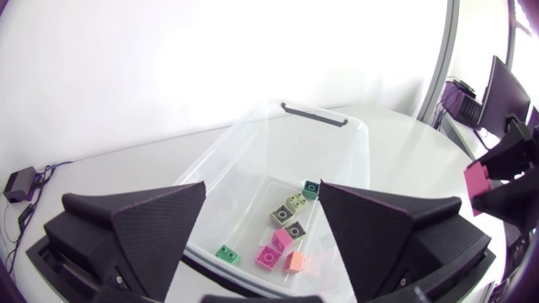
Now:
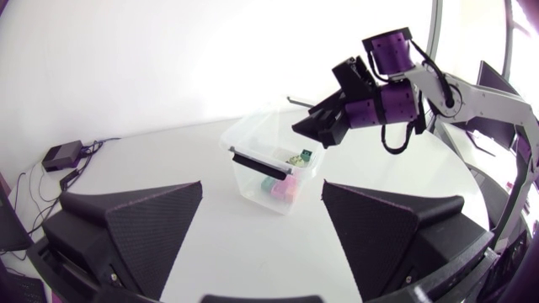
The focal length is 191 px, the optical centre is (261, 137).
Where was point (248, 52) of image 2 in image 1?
[221, 36]
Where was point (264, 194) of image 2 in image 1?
[250, 262]
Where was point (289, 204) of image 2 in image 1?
[289, 277]
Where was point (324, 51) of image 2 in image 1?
[326, 35]
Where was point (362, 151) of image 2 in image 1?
[382, 172]
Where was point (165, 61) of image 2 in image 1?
[106, 59]
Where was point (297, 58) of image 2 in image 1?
[291, 43]
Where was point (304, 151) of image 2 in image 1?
[307, 183]
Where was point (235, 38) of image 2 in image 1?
[200, 16]
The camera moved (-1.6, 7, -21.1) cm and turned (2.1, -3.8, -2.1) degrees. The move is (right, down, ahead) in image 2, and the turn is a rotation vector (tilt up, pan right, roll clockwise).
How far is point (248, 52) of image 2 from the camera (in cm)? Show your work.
Same point in image 1: (221, 36)
Lens distortion: too large to triangulate
Estimated depth ≈ 64.2 cm
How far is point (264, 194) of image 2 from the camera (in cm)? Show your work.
Same point in image 1: (250, 262)
Lens distortion: too large to triangulate
Estimated depth ≈ 46.8 cm
